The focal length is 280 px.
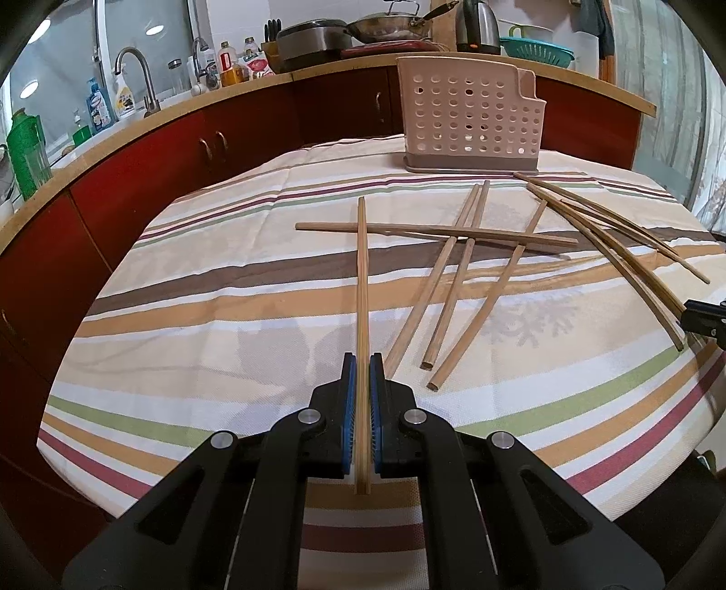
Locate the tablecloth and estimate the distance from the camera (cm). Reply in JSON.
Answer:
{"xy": [227, 318], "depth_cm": 17.7}

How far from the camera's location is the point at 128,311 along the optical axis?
0.655 feet

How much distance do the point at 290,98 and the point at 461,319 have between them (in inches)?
38.10

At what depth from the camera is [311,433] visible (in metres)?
0.069

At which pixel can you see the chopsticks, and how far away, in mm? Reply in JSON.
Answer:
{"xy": [362, 282], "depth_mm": 170}

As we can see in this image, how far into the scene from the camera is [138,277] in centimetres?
23.7

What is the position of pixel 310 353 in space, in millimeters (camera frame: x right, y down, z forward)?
(-30, 33, 152)

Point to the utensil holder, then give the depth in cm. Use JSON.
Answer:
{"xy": [472, 118], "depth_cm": 25.5}

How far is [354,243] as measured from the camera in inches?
8.66

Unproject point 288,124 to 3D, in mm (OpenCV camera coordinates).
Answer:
(-259, -576, 809)

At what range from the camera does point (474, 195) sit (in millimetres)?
258

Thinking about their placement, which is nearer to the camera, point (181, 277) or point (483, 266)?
point (483, 266)

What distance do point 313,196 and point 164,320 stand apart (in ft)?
0.656

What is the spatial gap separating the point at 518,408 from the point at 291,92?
104.0 cm

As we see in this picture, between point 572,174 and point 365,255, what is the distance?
1.156 feet

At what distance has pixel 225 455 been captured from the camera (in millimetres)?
55

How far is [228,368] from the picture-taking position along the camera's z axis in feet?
0.485

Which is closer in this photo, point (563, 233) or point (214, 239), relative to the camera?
point (563, 233)

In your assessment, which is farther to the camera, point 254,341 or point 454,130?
point 454,130

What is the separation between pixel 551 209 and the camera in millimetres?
234
